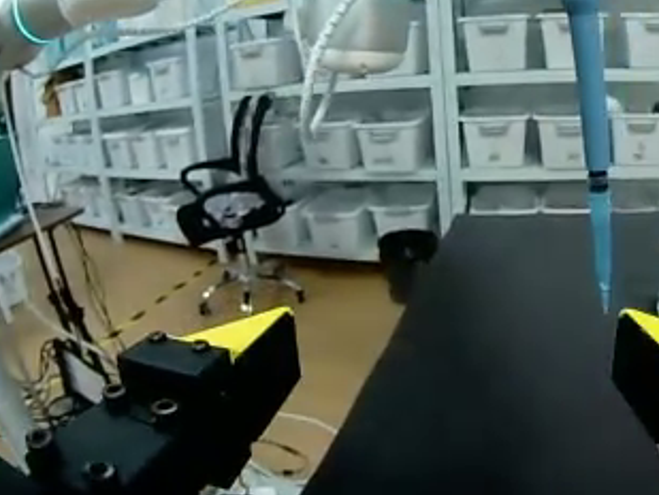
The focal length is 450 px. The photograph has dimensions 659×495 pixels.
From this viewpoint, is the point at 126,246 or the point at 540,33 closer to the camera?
the point at 540,33

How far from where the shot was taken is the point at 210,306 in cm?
218.6

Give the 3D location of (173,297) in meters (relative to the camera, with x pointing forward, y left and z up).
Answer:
(2.325, 0.847, -0.292)

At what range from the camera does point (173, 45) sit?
9.099 feet

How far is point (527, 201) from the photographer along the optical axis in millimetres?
1985

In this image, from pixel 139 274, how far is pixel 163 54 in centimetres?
146.7

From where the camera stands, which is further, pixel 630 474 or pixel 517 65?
pixel 517 65

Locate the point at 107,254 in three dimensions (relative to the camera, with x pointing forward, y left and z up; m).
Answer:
(3.010, 1.632, -0.129)

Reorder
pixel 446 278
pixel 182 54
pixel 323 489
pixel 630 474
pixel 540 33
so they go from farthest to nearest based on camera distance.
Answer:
1. pixel 182 54
2. pixel 540 33
3. pixel 446 278
4. pixel 323 489
5. pixel 630 474

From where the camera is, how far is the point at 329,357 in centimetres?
170.8

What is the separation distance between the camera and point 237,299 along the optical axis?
7.291 ft

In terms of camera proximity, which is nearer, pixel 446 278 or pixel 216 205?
pixel 446 278

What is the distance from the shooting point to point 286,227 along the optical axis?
2403 mm

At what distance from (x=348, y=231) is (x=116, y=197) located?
199.0 cm

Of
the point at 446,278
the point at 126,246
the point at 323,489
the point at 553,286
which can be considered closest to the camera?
the point at 323,489

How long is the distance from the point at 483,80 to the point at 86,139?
9.825 feet

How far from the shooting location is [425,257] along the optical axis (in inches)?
73.95

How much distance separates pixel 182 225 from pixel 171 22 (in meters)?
1.25

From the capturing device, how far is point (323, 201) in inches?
93.88

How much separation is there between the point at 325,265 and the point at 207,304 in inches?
26.96

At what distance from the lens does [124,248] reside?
3.12 metres

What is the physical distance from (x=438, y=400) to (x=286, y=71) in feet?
6.49

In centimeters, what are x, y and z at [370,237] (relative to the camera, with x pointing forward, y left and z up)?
(222.7, -20.0, 4.9)
